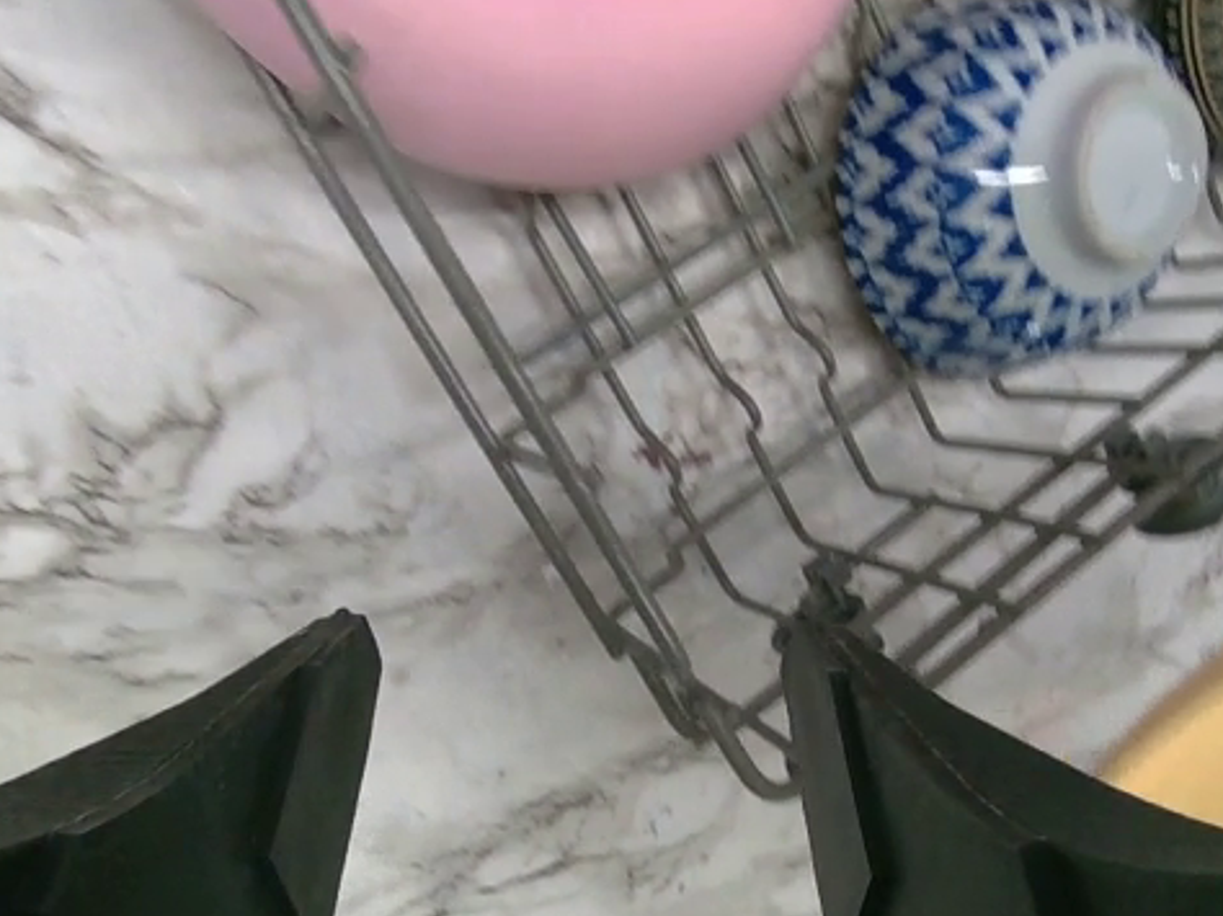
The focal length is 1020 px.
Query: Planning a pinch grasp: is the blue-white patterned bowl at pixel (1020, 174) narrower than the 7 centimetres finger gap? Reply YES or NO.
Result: NO
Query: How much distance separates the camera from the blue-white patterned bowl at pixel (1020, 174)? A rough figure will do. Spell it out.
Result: twenty-six centimetres
